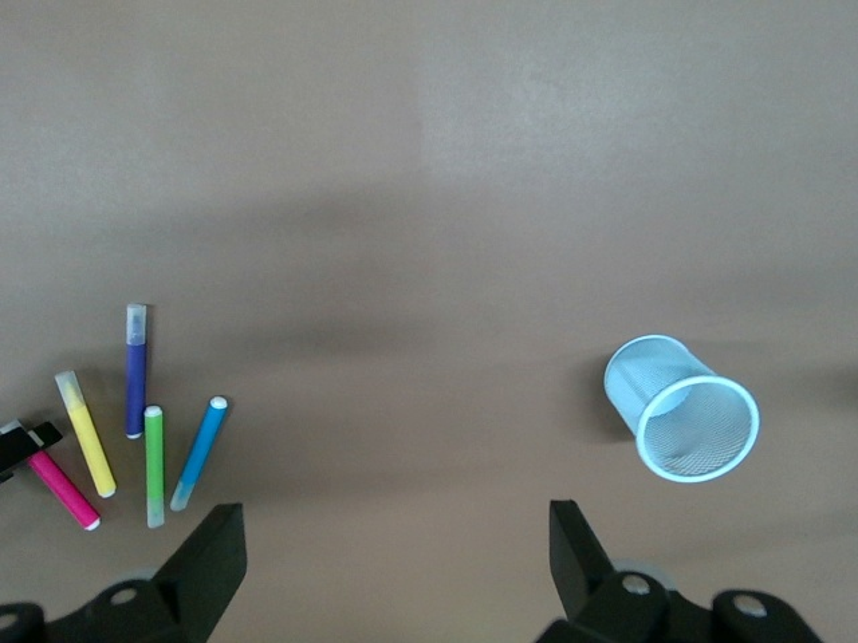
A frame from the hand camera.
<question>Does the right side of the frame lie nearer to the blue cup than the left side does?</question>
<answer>Yes</answer>
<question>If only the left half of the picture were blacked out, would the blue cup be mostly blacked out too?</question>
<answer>No</answer>
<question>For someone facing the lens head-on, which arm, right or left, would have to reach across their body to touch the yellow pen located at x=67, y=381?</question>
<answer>Left</answer>
